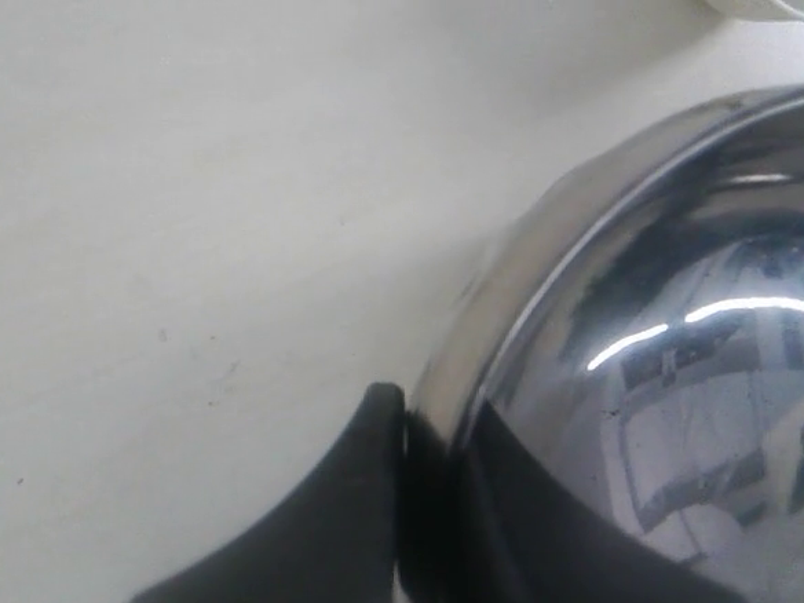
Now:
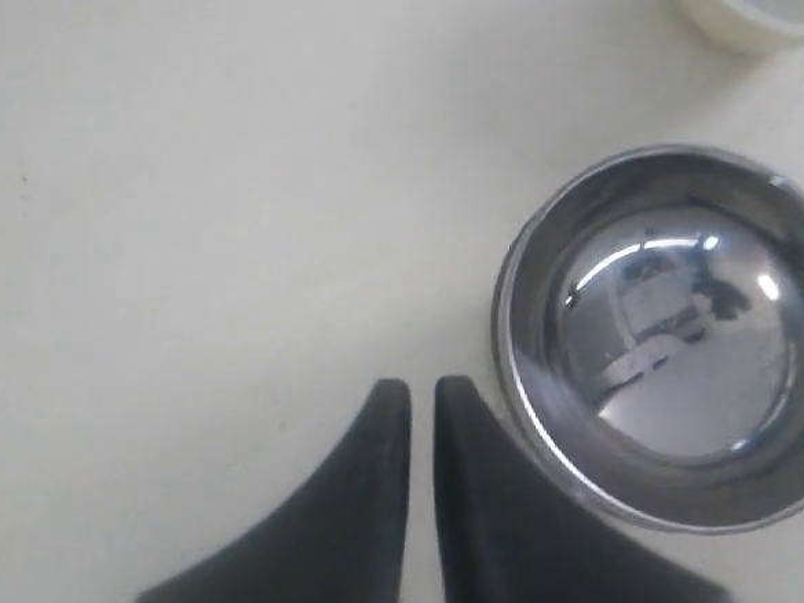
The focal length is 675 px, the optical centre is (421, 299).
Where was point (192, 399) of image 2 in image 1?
[48, 265]
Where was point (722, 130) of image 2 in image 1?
[696, 55]
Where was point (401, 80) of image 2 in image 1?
out of view
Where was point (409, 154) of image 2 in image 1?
out of view
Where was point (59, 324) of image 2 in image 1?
out of view
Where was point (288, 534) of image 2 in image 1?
on the gripper
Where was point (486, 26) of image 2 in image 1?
out of view
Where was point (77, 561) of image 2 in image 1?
out of view
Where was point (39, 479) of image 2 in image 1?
out of view
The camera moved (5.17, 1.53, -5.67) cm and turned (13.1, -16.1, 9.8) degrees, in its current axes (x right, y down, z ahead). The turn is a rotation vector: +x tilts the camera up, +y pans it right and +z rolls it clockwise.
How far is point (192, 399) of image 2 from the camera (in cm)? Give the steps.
Same point in image 1: (48, 265)
Lens distortion: small
With the camera's turn undone = (48, 265) rotated by (-13.1, 16.1, -9.8) degrees = (274, 460)
Shift in x = 274 - 192 = 82 px
Pixels from centre = 274 - 421 = -147 px
Depth = (focal length * move right - pixels from centre * move ahead) / shift = (675 * 5.17 - (-147) * (-5.67)) / 82 = (3489.75 - 833.49) / 82 = 2656.26 / 82 = 32.4 cm
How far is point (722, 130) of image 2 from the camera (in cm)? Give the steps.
Same point in image 1: (696, 55)
Lens distortion: small
With the camera's turn undone = (696, 55) rotated by (-13.1, 16.1, -9.8) degrees = (883, 131)
Shift in x = 883 - 722 = 161 px
Pixels from centre = 883 - 421 = 462 px
Depth = (focal length * move right - pixels from centre * move ahead) / shift = (675 * 5.17 - 462 * (-5.67)) / 161 = (3489.75 - (-2619.54)) / 161 = 6109.29 / 161 = 37.9 cm
